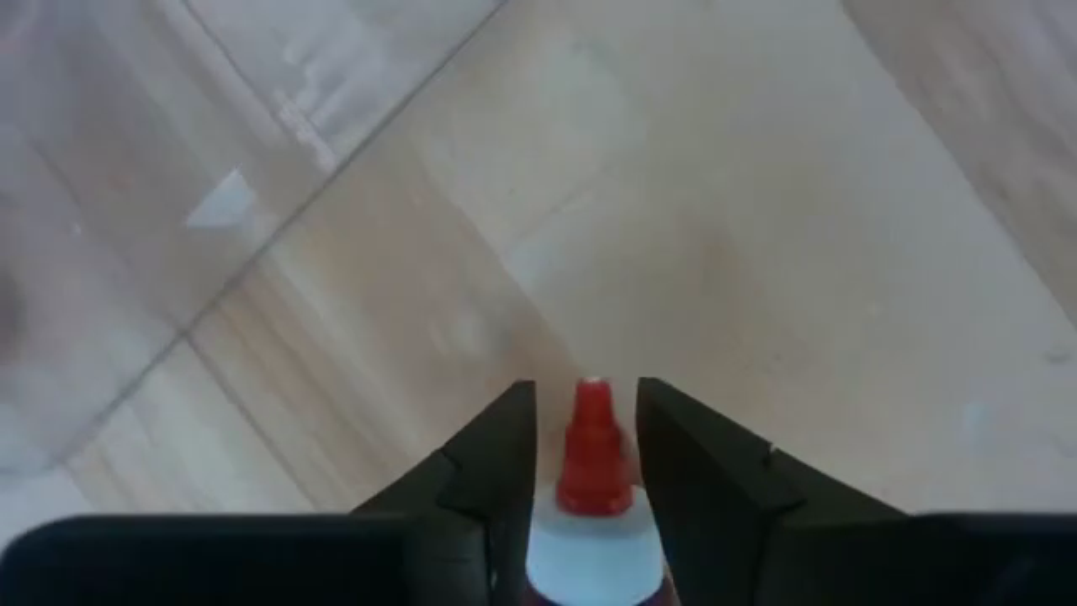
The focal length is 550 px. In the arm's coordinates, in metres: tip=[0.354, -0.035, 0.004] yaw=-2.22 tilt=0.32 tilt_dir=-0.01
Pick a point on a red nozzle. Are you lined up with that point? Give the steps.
Red nozzle: pixel (593, 446)
Spot straight below the gripper: (598, 389)
Gap right in the picture ≈ -0.001 m
Gap up in the picture ≈ -0.011 m
Picture right, in the arm's axes = (cos(yaw), sin(yaw)) = (cos(-2.22), sin(-2.22)) = (-0.605, -0.797)
Picture up, in the arm's axes = (-sin(yaw), cos(yaw)) = (0.797, -0.605)
Move = gap right × picture right + gap up × picture up = -0.001 × (-0.605, -0.797) + (-0.011) × (0.797, -0.605) = (-0.008, 0.007) m
New position = tip + move = (0.354, -0.035) + (-0.008, 0.007) = (0.346, -0.028) m
Length of the move = √((-0.008)² + 0.007²) = 0.011 m
Lined up (within 0.02 m)? 0.011 < 0.02, so yes
